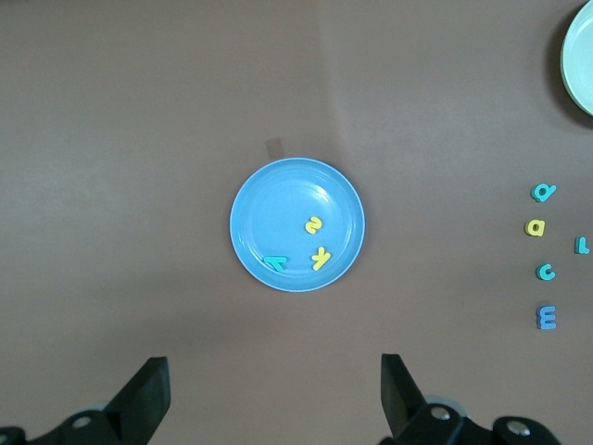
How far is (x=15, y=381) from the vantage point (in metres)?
0.567

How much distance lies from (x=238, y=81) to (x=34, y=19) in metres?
0.308

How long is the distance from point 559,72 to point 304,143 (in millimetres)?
397

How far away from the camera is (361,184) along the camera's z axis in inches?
21.51

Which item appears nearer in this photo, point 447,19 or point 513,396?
point 447,19

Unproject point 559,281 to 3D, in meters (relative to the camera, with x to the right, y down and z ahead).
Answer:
(0.409, 0.086, 0.560)

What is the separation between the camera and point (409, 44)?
529 millimetres

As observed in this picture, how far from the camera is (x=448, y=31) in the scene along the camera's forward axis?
528 mm

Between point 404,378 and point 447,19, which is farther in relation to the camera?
point 447,19

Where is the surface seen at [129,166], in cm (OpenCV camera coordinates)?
(-25.8, -9.1, 54.1)

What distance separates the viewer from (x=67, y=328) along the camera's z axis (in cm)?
56.1

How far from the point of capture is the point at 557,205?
551 mm

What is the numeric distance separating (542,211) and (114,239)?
0.663 meters

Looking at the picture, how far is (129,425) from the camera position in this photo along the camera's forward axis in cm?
11.6

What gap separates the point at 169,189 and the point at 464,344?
52.2 cm

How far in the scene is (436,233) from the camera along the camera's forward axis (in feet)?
1.815

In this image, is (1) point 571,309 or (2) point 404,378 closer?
(2) point 404,378
